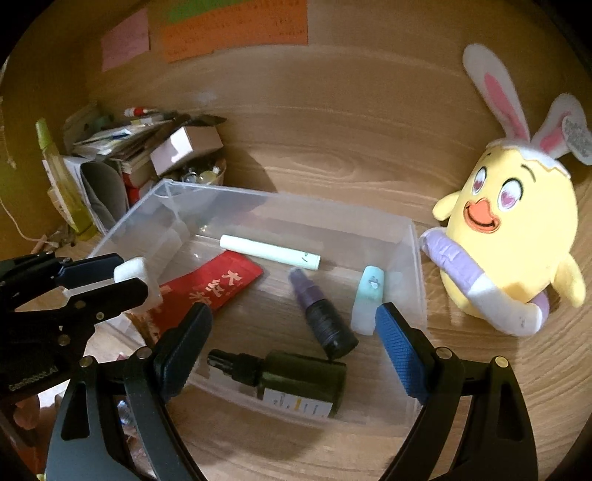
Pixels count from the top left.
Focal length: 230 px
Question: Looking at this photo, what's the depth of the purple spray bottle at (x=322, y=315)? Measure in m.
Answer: 0.166 metres

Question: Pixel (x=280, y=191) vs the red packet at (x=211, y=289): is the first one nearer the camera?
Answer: no

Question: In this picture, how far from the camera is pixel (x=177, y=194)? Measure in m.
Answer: 0.222 metres

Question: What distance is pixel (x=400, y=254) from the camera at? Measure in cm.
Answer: 18.5 centimetres

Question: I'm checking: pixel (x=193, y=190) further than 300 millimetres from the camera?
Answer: no

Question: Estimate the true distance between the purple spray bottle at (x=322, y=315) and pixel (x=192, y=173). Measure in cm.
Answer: 22.2 centimetres

